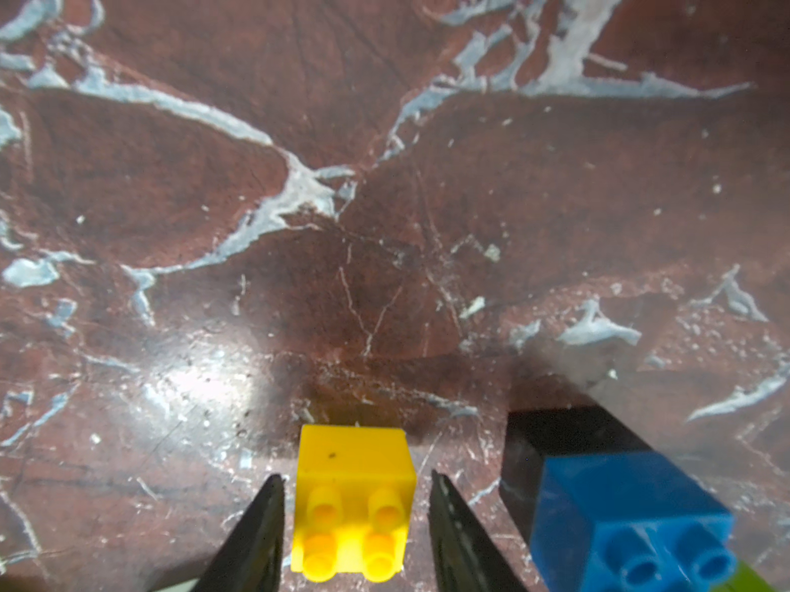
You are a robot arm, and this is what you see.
Along the image's horizontal, which way should someone push the orange-yellow brick at column 355, row 469 to move it toward the small blue brick at column 631, row 532, left or right? Right.
Name the side of the orange-yellow brick at column 355, row 469 where the small blue brick at column 631, row 532 is, right or left. Right.
